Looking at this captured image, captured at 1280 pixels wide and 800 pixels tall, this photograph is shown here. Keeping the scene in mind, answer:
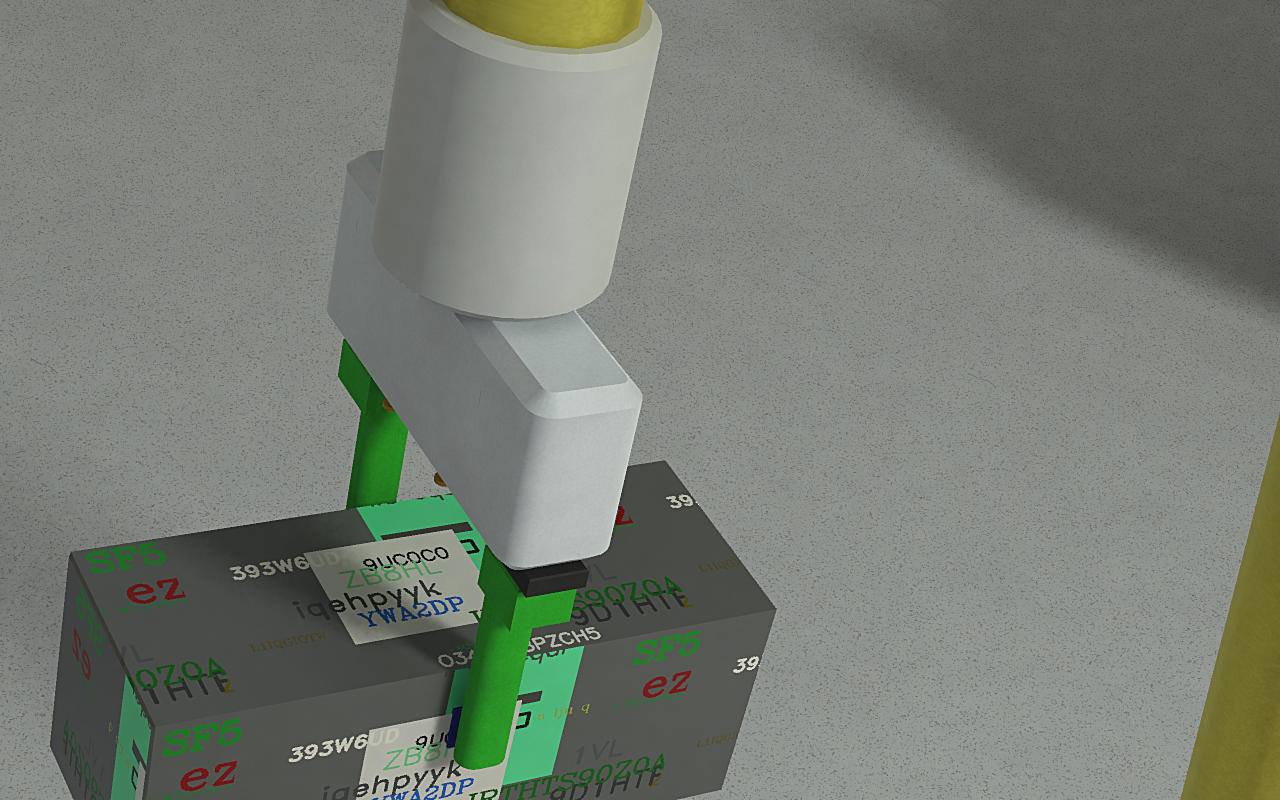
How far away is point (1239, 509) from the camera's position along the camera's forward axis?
4.775ft

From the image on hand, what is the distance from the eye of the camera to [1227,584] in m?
1.395

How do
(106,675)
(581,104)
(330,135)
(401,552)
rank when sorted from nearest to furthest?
(581,104) < (106,675) < (401,552) < (330,135)

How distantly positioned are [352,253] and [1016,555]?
29.14 inches

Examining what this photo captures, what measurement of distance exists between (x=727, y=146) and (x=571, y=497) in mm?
1079

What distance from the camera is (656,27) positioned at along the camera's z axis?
63.2cm

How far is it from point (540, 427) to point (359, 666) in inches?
4.10

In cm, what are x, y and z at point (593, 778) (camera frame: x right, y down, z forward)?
(-1.3, 10.8, 75.6)

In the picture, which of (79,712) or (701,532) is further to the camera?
(701,532)

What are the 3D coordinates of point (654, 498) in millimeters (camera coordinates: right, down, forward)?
(4, 29, 777)

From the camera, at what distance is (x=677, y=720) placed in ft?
2.485

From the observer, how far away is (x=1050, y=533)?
140.6cm

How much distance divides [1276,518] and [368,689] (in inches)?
10.35

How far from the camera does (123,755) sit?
68.4cm

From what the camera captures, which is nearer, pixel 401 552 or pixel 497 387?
pixel 497 387

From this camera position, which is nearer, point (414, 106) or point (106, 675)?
point (414, 106)

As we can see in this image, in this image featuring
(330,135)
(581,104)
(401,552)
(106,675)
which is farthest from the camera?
(330,135)

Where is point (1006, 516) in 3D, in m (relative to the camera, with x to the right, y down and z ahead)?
(0.196, 0.062, 1.412)

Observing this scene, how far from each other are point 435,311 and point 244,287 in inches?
32.43

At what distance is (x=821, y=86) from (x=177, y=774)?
1.190 metres

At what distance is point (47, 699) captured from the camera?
1.169 meters

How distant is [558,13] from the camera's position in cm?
60.5

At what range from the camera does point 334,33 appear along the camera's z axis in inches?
68.52
